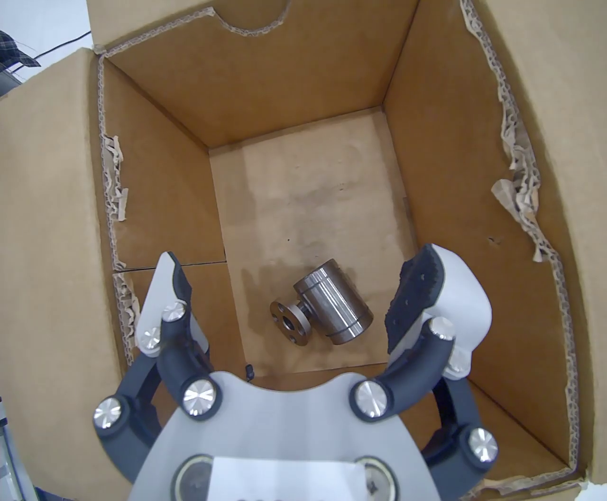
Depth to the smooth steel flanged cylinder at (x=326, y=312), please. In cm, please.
The depth of the smooth steel flanged cylinder at (x=326, y=312) is 21.3 centimeters.
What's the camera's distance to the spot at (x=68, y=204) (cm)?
From where the picture was taken, the spot at (x=68, y=204) is about 12.8 centimeters away.
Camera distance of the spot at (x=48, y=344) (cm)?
Looking through the camera, the spot at (x=48, y=344) is about 12.9 centimeters away.
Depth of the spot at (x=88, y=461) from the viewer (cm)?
The z-distance from the camera to the spot at (x=88, y=461) is 12.5 centimeters.
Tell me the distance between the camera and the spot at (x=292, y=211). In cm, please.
The depth of the spot at (x=292, y=211) is 26.8 centimeters.
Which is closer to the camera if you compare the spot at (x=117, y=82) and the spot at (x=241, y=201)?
The spot at (x=117, y=82) and the spot at (x=241, y=201) differ in depth, and the closer of them is the spot at (x=117, y=82).
